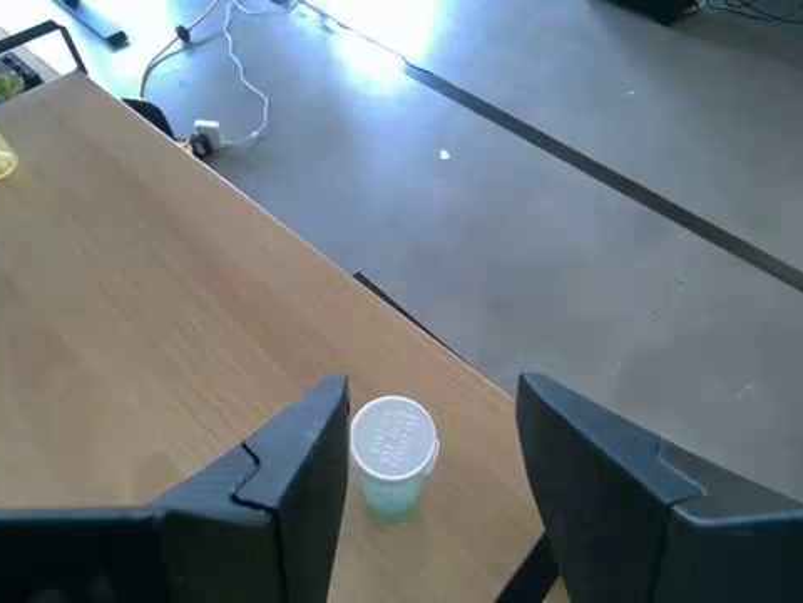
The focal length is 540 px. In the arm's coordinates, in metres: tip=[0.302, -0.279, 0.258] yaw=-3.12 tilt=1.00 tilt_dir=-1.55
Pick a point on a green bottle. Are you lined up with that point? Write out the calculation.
Green bottle: at (392, 453)
Going straight down, the gripper lands at: (419, 537)
Error right in the picture ≈ -0.010 m
Error up in the picture ≈ 0.008 m
Picture right, in the arm's axes = (cos(yaw), sin(yaw)) = (cos(-3.12), sin(-3.12)) = (-1.000, -0.022)
Picture up, in the arm's axes = (-sin(yaw), cos(yaw)) = (0.022, -1.000)
Move = error right × picture right + error up × picture up = -0.010 × (-1.000, -0.022) + 0.008 × (0.022, -1.000) = (0.010, -0.008) m
Goal = tip + move = (0.302, -0.279) + (0.010, -0.008) = (0.312, -0.287) m
Length of the move = √(0.010² + (-0.008)²) = 0.013 m
Lined up (within 0.02 m)? 0.013 < 0.02, so yes
